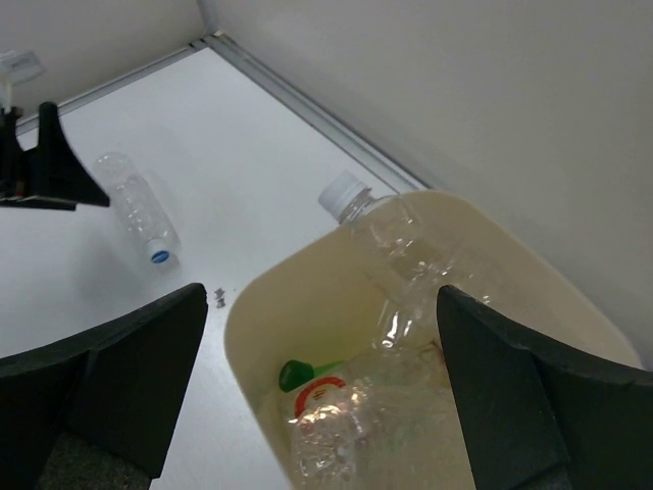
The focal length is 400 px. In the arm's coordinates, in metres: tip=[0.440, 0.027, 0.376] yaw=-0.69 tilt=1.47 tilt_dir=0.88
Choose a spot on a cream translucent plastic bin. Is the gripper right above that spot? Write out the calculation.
Cream translucent plastic bin: at (311, 310)
Where the gripper would land: (327, 394)
Offset right in the image ≈ -0.014 m
Offset up in the image ≈ 0.067 m
Image right, in the arm's axes = (cos(yaw), sin(yaw)) = (cos(-0.69), sin(-0.69)) = (0.771, -0.637)
Image up, in the arm's axes = (-sin(yaw), cos(yaw)) = (0.637, 0.771)
Move = offset right × image right + offset up × image up = -0.014 × (0.771, -0.637) + 0.067 × (0.637, 0.771) = (0.032, 0.061) m
New position = tip + move = (0.440, 0.027) + (0.032, 0.061) = (0.472, 0.088) m
Distance to move = √(0.032² + 0.061²) = 0.069 m
Lined up (within 0.02 m)? 0.069 ≥ 0.02, so no
